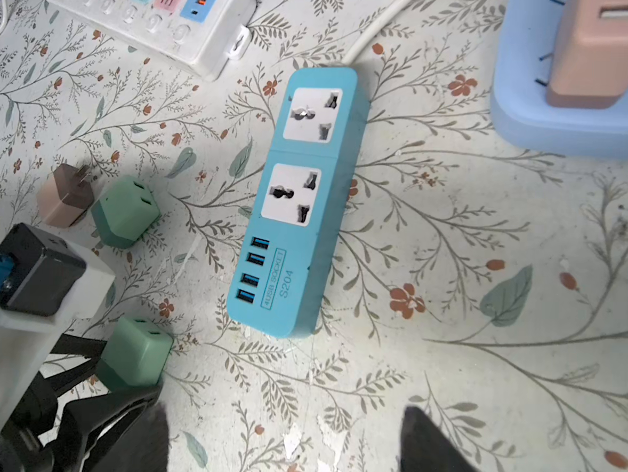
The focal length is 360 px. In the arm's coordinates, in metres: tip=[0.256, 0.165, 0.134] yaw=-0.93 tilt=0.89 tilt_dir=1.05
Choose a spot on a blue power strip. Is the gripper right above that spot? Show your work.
Blue power strip: pixel (290, 209)
Where the gripper would land: (379, 384)
Gap right in the picture ≈ -0.038 m
Gap up in the picture ≈ 0.093 m
Picture right, in the arm's axes = (cos(yaw), sin(yaw)) = (cos(-0.93), sin(-0.93)) = (0.598, -0.802)
Picture up, in the arm's axes = (-sin(yaw), cos(yaw)) = (0.802, 0.598)
Move = gap right * picture right + gap up * picture up = -0.038 * (0.598, -0.802) + 0.093 * (0.802, 0.598) = (0.052, 0.086) m
Goal = tip + move = (0.256, 0.165) + (0.052, 0.086) = (0.308, 0.251) m
Length of the move = sqrt(0.052^2 + 0.086^2) = 0.100 m
Lined up (within 0.02 m)? 0.100 >= 0.02, so no
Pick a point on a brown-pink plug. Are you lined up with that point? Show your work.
Brown-pink plug: pixel (64, 198)
Where the gripper would land: (379, 384)
Gap right in the picture ≈ -0.266 m
Gap up in the picture ≈ 0.143 m
Picture right, in the arm's axes = (cos(yaw), sin(yaw)) = (cos(-0.93), sin(-0.93)) = (0.598, -0.802)
Picture up, in the arm's axes = (-sin(yaw), cos(yaw)) = (0.802, 0.598)
Move = gap right * picture right + gap up * picture up = -0.266 * (0.598, -0.802) + 0.143 * (0.802, 0.598) = (-0.044, 0.299) m
Goal = tip + move = (0.256, 0.165) + (-0.044, 0.299) = (0.212, 0.464) m
Length of the move = sqrt((-0.044)^2 + 0.299^2) = 0.302 m
Lined up (within 0.02 m)? 0.302 >= 0.02, so no
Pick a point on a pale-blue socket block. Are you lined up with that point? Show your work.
Pale-blue socket block: pixel (621, 126)
Where the gripper would land: (379, 384)
Gap right in the picture ≈ 0.120 m
Gap up in the picture ≈ 0.101 m
Picture right, in the arm's axes = (cos(yaw), sin(yaw)) = (cos(-0.93), sin(-0.93)) = (0.598, -0.802)
Picture up, in the arm's axes = (-sin(yaw), cos(yaw)) = (0.802, 0.598)
Move = gap right * picture right + gap up * picture up = 0.120 * (0.598, -0.802) + 0.101 * (0.802, 0.598) = (0.153, -0.036) m
Goal = tip + move = (0.256, 0.165) + (0.153, -0.036) = (0.409, 0.129) m
Length of the move = sqrt(0.153^2 + (-0.036)^2) = 0.157 m
Lined up (within 0.02 m)? 0.157 >= 0.02, so no
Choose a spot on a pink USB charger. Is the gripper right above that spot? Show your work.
Pink USB charger: pixel (610, 19)
Where the gripper would land: (379, 384)
Gap right in the picture ≈ 0.108 m
Gap up in the picture ≈ 0.118 m
Picture right, in the arm's axes = (cos(yaw), sin(yaw)) = (cos(-0.93), sin(-0.93)) = (0.598, -0.802)
Picture up, in the arm's axes = (-sin(yaw), cos(yaw)) = (0.802, 0.598)
Move = gap right * picture right + gap up * picture up = 0.108 * (0.598, -0.802) + 0.118 * (0.802, 0.598) = (0.159, -0.016) m
Goal = tip + move = (0.256, 0.165) + (0.159, -0.016) = (0.415, 0.149) m
Length of the move = sqrt(0.159^2 + (-0.016)^2) = 0.160 m
Lined up (within 0.02 m)? 0.160 >= 0.02, so no
